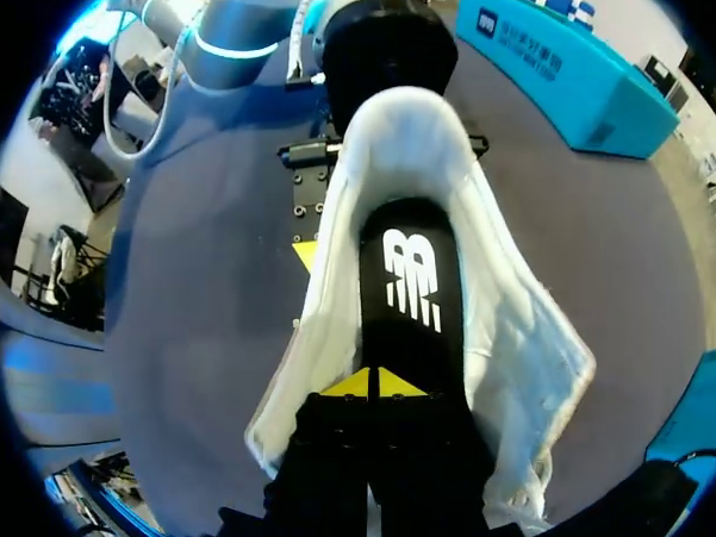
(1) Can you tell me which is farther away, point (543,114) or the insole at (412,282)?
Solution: Between point (543,114) and the insole at (412,282), the more distant from the lens is point (543,114).
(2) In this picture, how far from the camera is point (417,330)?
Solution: The depth of point (417,330) is 13.0 cm.
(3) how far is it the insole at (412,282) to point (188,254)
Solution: The actual distance between the insole at (412,282) and point (188,254) is close to 20.8 cm.
